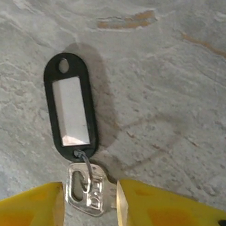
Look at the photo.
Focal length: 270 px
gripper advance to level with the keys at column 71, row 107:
4 centimeters
